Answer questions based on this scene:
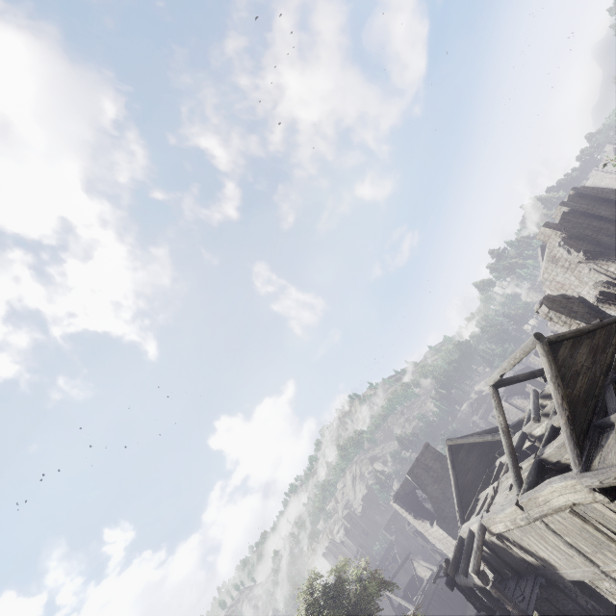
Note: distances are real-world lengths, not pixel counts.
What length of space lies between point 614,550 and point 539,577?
22.8ft

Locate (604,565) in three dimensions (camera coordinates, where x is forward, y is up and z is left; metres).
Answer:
(11.30, -9.45, -10.90)

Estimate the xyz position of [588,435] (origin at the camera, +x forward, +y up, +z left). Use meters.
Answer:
(10.59, -4.39, -9.65)

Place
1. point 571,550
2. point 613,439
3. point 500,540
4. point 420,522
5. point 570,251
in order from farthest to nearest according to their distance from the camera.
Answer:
point 420,522 → point 570,251 → point 500,540 → point 571,550 → point 613,439

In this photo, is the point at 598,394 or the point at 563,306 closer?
the point at 598,394

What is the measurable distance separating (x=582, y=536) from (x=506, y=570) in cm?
964

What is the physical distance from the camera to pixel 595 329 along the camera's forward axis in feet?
43.7

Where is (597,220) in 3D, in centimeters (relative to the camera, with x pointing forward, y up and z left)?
(2891, 818, -2714)

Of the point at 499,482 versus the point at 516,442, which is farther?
the point at 516,442

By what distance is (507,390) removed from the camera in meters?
48.6

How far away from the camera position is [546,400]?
792 inches

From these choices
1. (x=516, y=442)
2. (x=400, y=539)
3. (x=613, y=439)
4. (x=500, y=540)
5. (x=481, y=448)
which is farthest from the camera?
(x=400, y=539)

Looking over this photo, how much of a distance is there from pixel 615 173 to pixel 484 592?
8627 centimetres

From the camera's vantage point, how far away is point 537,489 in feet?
39.0

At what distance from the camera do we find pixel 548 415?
17.5 m

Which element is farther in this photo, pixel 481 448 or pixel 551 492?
pixel 481 448

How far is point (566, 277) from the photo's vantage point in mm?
29359

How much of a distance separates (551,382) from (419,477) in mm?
23027

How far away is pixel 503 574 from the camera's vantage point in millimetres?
18438

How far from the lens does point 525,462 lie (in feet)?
50.2

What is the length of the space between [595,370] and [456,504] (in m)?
14.1

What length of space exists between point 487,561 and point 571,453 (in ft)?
46.2

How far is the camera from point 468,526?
18.7 m
